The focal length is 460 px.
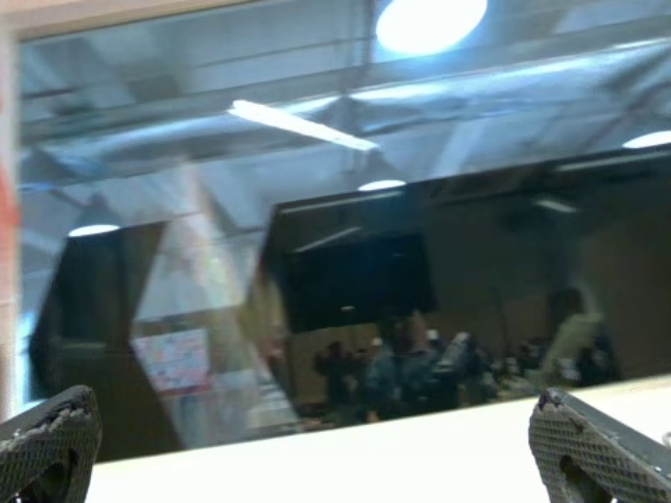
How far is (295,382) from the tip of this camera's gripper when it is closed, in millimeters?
757

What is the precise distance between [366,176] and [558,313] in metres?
0.436

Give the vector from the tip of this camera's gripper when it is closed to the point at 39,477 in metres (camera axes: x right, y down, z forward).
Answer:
(-0.047, 0.007, -0.017)

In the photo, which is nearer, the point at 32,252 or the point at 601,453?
the point at 601,453

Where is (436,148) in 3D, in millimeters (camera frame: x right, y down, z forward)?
(200, -204, 914)

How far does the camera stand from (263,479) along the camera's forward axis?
2.168ft

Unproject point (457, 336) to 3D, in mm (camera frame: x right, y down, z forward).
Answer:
(221, 154, 839)

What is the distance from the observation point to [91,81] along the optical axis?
3.252 ft

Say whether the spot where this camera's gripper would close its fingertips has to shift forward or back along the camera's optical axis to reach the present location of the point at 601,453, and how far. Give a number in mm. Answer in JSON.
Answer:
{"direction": "back", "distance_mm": 20}

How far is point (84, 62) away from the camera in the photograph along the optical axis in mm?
999

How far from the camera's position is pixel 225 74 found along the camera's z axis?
1.002m

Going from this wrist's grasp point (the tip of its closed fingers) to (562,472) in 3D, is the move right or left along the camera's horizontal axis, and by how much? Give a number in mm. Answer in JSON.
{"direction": "right", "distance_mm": 48}

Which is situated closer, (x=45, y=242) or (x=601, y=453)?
(x=601, y=453)

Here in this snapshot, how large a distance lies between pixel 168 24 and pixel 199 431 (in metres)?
0.885

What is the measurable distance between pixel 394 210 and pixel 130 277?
52.8 cm

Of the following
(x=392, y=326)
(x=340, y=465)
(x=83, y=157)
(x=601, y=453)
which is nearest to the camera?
(x=601, y=453)

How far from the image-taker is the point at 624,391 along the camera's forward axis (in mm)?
800

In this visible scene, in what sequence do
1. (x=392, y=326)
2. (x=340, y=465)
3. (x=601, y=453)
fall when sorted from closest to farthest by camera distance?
(x=601, y=453), (x=340, y=465), (x=392, y=326)

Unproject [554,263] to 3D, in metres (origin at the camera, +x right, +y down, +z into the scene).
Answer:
(0.405, 0.022, 0.862)

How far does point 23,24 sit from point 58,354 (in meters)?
0.787

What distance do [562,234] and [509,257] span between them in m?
0.111

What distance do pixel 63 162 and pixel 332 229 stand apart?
59.8cm

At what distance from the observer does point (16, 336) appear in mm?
813

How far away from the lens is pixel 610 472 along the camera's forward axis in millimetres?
73

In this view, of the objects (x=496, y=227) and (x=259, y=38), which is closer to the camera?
(x=496, y=227)

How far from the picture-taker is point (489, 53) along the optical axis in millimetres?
963

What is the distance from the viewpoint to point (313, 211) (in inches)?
34.96
